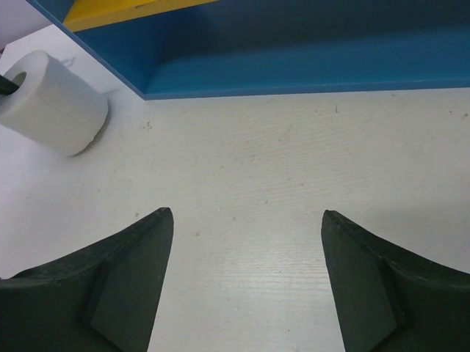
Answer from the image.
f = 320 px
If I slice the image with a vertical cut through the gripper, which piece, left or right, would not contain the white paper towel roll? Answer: right
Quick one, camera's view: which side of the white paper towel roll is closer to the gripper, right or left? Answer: right
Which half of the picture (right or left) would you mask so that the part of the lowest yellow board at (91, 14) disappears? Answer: left
